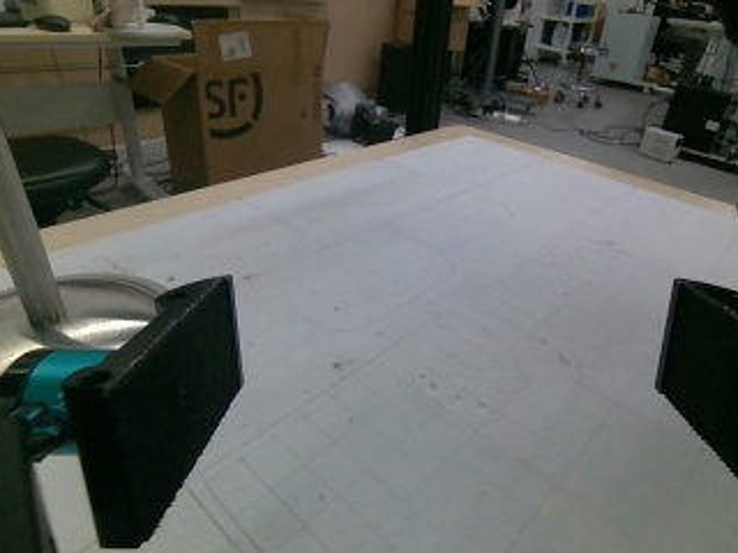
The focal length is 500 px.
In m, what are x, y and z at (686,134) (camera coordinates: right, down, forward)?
(1.834, -0.821, 2.771)

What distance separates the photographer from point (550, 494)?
237 millimetres

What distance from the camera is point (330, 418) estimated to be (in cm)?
27.3

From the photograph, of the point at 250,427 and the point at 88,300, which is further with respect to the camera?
the point at 88,300

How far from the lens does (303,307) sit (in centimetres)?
35.9

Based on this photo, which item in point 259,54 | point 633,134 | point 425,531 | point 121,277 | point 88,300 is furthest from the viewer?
point 633,134

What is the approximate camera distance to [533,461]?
0.827 ft

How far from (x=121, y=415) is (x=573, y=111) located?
414.0 centimetres

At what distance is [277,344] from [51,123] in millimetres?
1880

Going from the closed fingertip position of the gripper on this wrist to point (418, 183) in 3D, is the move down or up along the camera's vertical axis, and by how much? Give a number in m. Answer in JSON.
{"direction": "up", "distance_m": 0.116}

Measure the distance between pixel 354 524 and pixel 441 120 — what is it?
3.28 m

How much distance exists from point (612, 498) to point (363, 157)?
0.50 metres

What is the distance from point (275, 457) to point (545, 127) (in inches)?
135.35

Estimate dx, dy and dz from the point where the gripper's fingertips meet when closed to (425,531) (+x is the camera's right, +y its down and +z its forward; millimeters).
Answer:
(9, 105, 107)

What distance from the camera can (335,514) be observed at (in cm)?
22.4

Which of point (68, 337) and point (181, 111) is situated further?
point (181, 111)

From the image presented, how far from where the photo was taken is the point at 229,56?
1627 millimetres

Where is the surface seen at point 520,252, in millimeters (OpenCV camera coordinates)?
(137, -22, 447)

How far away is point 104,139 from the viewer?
207.4cm

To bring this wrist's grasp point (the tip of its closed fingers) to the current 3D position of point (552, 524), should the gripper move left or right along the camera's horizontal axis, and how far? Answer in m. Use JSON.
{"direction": "right", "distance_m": 0.068}

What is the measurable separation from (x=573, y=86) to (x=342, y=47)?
6.449 ft

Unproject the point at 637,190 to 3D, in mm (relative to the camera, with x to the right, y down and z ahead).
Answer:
(340, -109, 612)

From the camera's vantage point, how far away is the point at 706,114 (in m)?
2.67

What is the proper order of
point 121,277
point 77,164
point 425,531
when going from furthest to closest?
1. point 77,164
2. point 121,277
3. point 425,531

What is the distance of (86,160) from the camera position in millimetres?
1132

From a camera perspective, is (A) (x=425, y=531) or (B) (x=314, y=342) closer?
(A) (x=425, y=531)

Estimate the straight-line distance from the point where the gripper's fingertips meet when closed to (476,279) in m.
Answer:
0.30
